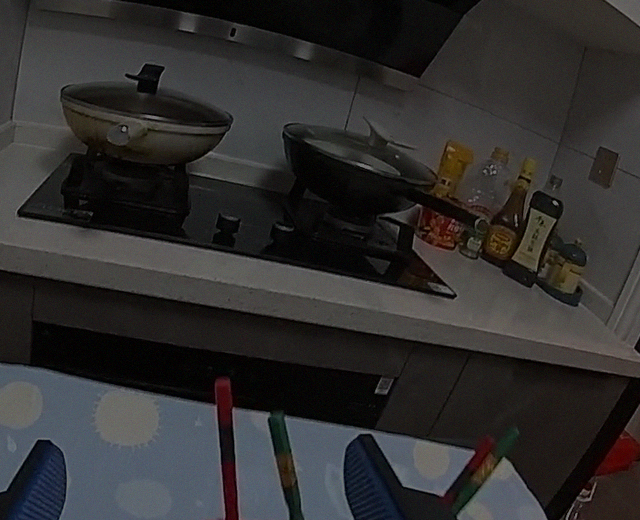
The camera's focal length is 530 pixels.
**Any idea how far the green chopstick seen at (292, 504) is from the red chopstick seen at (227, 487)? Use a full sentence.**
The straight-line distance between the green chopstick seen at (292, 504) and the red chopstick seen at (227, 487) is 0.036 m.

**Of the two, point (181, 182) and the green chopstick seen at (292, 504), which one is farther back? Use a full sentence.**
Ranking point (181, 182) and the green chopstick seen at (292, 504) by depth, the farther comes out as point (181, 182).

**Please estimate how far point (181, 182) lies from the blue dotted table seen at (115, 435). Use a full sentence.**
Taking depth into account, point (181, 182) and the blue dotted table seen at (115, 435) are 0.624 m apart.

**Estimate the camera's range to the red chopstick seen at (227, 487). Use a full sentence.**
The depth of the red chopstick seen at (227, 487) is 0.239 m.

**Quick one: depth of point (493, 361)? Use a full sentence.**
From the look of it, point (493, 361) is 0.925 m from the camera.

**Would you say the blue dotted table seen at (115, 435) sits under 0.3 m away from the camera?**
nope

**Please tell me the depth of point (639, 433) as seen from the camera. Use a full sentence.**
Point (639, 433) has a depth from the camera of 2.228 m.

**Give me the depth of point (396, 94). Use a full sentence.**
In this image, the depth of point (396, 94) is roughly 1.301 m.

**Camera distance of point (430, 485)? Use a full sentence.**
From the lens, point (430, 485) is about 0.552 m away.

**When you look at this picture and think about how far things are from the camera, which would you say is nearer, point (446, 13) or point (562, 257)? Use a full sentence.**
Checking point (446, 13) against point (562, 257), the one with less depth is point (446, 13).

